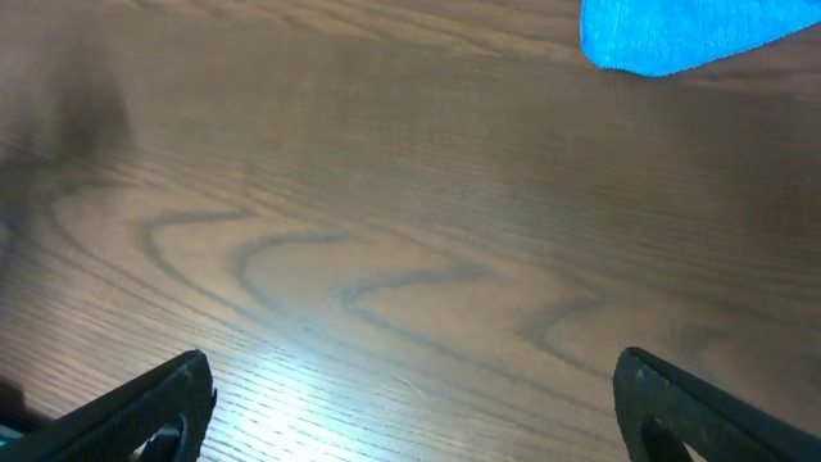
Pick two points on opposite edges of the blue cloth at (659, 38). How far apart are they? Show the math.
True size ≈ 14.0 cm
Opposite edges: (581, 38), (776, 38)
Size in the image = 776 − 581 = 195 px
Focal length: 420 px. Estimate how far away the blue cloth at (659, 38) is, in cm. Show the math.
Depth = focal length × true size / size in the image = 420 × 14.0 / 195 = 30.2 cm
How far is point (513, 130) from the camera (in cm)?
33.0
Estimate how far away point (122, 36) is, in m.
0.420
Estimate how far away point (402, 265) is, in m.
0.317
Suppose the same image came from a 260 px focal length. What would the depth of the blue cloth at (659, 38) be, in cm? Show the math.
Depth = focal length × true size / size in the image = 260 × 14.0 / 195 = 18.7 cm
